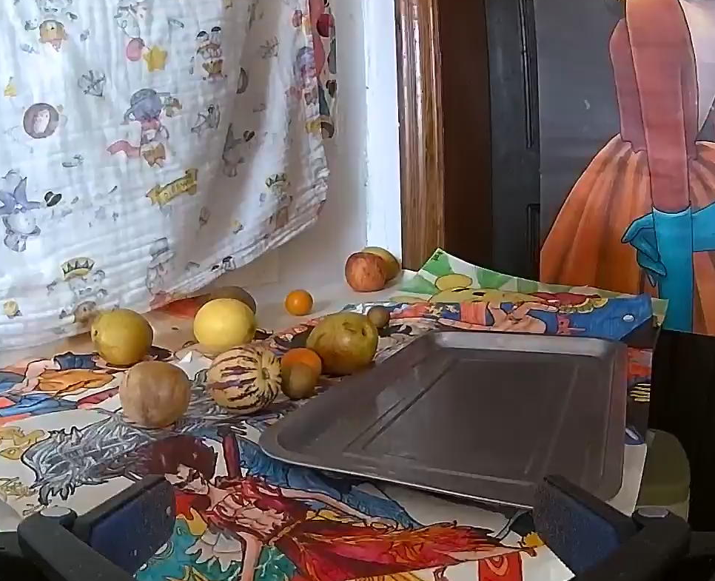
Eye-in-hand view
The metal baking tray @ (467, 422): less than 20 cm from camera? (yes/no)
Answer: no
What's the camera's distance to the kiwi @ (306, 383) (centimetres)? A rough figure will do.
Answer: Roughly 40 cm.
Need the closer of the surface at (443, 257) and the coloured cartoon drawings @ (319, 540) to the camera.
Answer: The coloured cartoon drawings @ (319, 540), by the look of it.
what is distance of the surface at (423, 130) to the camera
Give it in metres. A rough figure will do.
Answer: 0.85 m or so.
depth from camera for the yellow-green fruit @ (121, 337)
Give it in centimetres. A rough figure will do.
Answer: Looks like 47 cm.
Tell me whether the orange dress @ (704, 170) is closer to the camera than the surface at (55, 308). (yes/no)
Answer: no
